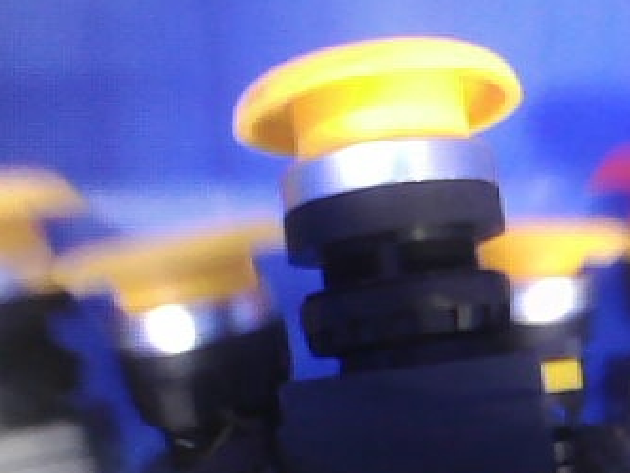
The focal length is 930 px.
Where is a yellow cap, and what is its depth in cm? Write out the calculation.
Position in the image: (333, 99)
Opposite edges: (233, 114), (515, 74)
Span in pixels = √((515 − 233)² + (114 − 74)²) = 285 px
Physical span ≈ 4.0 cm
Distance = focal length × physical span / span in pixels = 930 × 4.0 / 285 = 13.1 cm
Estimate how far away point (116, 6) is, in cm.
18.3
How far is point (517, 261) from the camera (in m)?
0.16
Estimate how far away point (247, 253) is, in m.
0.16
